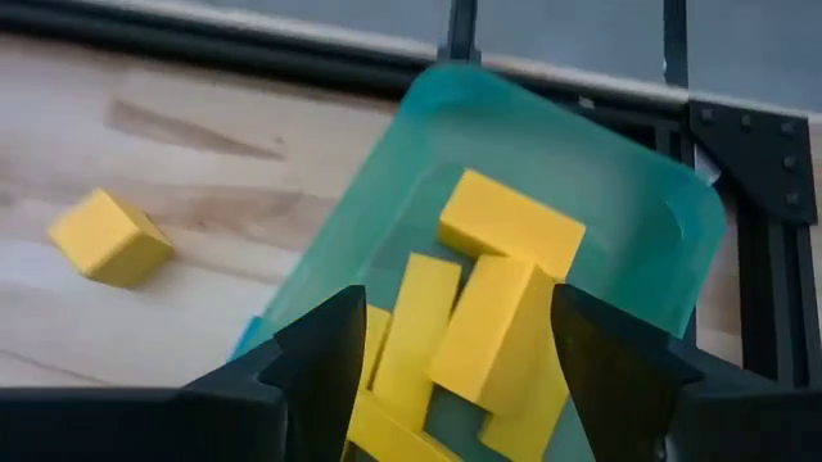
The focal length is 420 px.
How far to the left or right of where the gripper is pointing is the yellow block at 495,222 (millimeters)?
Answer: right 23 millimeters
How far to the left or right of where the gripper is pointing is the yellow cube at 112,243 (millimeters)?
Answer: left 144 millimeters
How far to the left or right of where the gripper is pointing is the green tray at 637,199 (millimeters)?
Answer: right 90 millimeters
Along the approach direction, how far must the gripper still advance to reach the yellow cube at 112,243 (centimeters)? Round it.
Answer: around 7 centimeters
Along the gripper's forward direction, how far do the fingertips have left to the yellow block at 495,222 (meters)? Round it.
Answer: around 0.08 meters
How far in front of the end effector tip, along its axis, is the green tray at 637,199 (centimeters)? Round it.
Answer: around 9 centimeters
